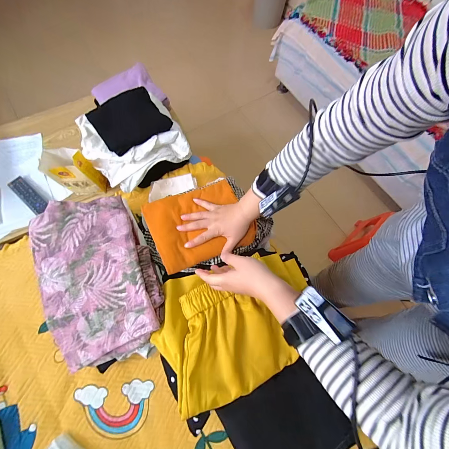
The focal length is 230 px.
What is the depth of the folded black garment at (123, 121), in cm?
66.9
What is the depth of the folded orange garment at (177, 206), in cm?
52.0
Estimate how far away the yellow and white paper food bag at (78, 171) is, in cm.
70.1
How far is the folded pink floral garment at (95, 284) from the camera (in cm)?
50.1
